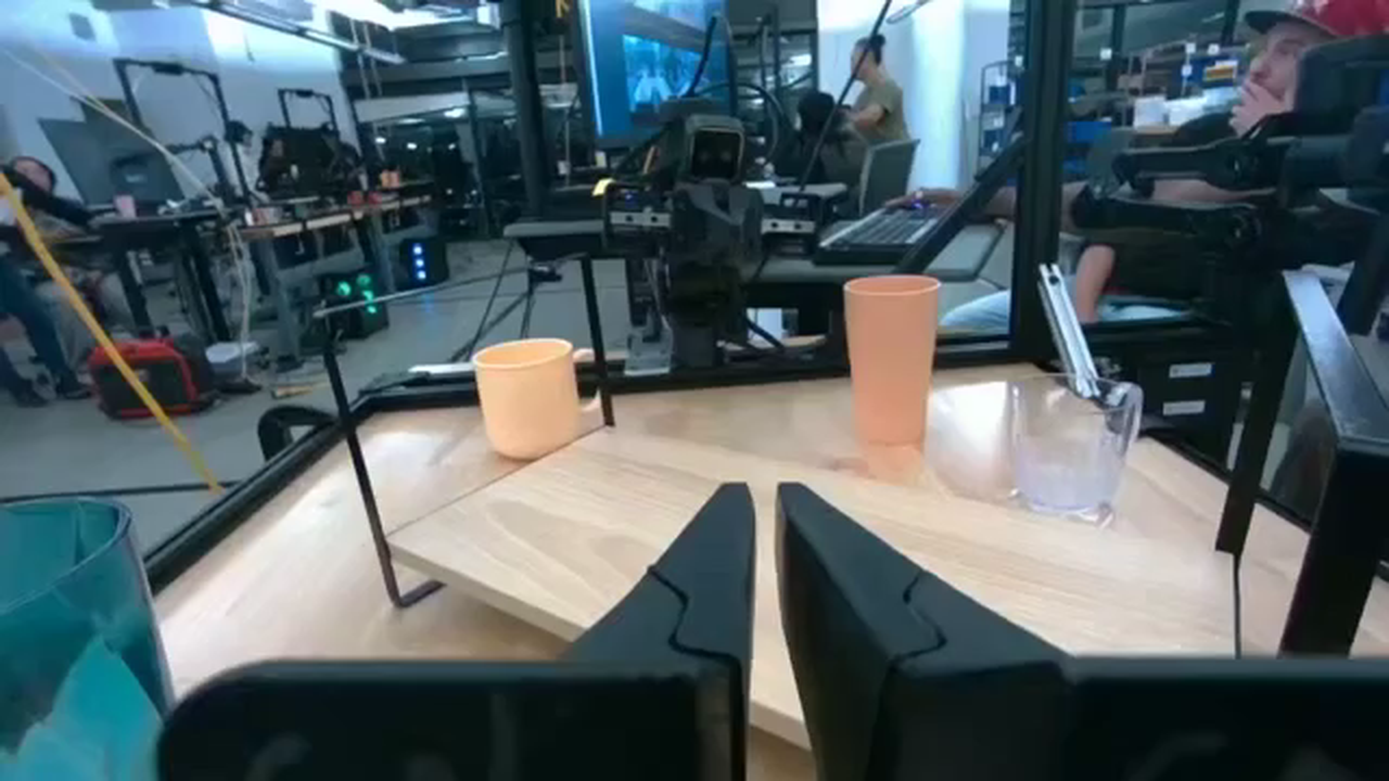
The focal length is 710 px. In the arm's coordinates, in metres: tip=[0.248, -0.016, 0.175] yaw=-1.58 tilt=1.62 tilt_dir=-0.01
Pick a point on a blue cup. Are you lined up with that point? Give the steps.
Blue cup: at (83, 671)
Going straight down, the gripper lands: below the picture
Offset right in the picture: about -0.171 m
Offset up in the picture: about 0.049 m
Picture right, in the arm's axes = (cos(yaw), sin(yaw)) = (cos(-1.58), sin(-1.58)) = (-0.009, -1.000)
Picture up, in the arm's axes = (-sin(yaw), cos(yaw)) = (1.000, -0.009)
Move = offset right * picture right + offset up * picture up = -0.171 * (-0.009, -1.000) + 0.049 * (1.000, -0.009) = (0.051, 0.171) m
Goal = tip + move = (0.248, -0.016) + (0.051, 0.171) = (0.299, 0.155) m
Length of the move = sqrt(0.051^2 + 0.171^2) = 0.178 m
Lined up (within 0.02 m)? 0.178 >= 0.02, so no
